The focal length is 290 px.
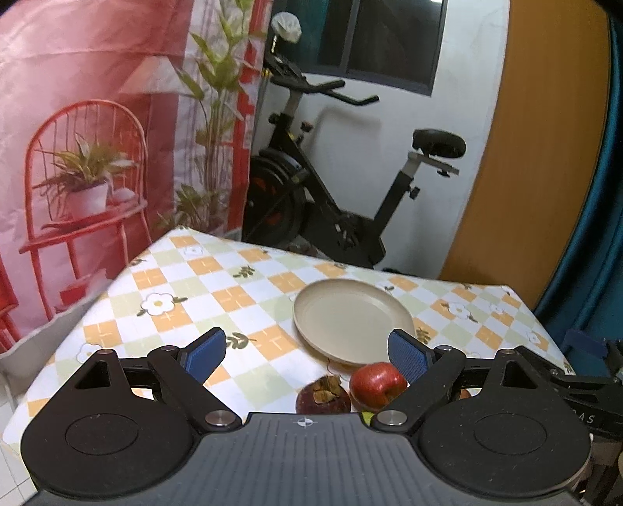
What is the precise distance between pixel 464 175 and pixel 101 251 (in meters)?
1.430

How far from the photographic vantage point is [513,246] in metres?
0.610

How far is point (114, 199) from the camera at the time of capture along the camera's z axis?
71.9cm

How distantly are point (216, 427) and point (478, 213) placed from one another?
0.754m

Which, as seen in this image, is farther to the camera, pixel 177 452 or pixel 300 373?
pixel 300 373

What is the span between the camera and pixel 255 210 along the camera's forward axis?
4.459ft

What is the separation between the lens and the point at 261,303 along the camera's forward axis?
460 mm

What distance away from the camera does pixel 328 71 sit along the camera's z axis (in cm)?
133.7

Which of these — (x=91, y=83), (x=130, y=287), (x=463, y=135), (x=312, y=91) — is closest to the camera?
(x=130, y=287)

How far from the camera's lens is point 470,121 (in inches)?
39.37

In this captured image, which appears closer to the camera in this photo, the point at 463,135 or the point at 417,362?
the point at 417,362

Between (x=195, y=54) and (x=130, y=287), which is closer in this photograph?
(x=130, y=287)

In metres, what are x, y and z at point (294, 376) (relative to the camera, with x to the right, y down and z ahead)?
(-0.013, 0.143, 0.347)

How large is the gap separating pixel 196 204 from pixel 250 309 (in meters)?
0.731

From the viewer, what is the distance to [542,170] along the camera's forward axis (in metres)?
0.500

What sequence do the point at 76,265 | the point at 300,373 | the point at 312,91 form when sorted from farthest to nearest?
the point at 312,91
the point at 76,265
the point at 300,373

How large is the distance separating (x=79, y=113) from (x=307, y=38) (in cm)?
139.4

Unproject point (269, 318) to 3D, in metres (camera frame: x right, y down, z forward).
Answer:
(-0.054, 0.084, 0.432)

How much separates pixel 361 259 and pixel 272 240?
0.449 metres

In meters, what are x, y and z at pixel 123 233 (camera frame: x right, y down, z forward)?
(-0.579, -0.094, 0.794)

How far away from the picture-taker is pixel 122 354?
1.020 feet

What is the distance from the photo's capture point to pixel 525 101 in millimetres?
457

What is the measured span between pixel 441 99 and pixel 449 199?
45.6 centimetres
